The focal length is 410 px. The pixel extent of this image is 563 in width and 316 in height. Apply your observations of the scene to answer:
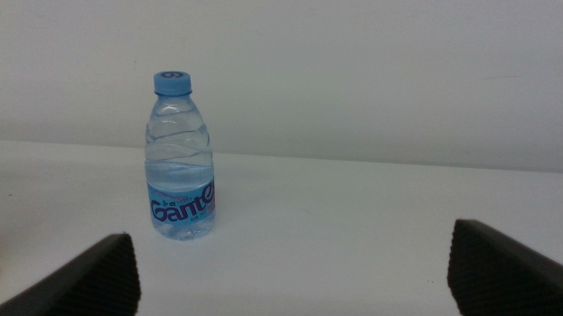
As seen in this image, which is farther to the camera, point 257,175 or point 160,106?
point 257,175

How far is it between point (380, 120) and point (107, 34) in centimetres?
42.2

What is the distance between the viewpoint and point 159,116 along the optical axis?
14.90 inches

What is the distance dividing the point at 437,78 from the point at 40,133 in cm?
62.2

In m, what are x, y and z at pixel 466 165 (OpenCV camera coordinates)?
(0.298, 0.012, 0.666)

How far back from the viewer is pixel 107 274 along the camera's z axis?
10.5 centimetres

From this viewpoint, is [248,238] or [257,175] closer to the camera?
[248,238]

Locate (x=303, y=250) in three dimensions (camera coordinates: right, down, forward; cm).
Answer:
(2.2, 9.6, 42.3)

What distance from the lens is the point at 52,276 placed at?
0.314 ft

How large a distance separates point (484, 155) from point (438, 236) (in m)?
0.261

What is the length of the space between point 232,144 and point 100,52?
0.236 metres

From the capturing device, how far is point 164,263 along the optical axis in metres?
0.390

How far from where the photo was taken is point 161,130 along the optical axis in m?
0.381

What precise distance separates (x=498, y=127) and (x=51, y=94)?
0.687 metres

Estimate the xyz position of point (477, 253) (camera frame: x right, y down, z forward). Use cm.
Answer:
(4.8, 2.3, 10.2)

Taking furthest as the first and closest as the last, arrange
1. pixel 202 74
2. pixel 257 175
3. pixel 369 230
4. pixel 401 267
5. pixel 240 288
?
pixel 202 74 → pixel 257 175 → pixel 369 230 → pixel 401 267 → pixel 240 288

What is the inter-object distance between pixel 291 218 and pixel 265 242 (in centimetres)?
5.5

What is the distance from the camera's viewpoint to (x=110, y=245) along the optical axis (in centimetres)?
11.0

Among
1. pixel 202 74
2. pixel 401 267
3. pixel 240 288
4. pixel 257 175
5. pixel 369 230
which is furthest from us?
pixel 202 74

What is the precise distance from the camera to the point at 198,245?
0.418m

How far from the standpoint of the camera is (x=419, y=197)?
20.95 inches

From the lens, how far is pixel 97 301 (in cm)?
10.1

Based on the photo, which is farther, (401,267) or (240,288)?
(401,267)
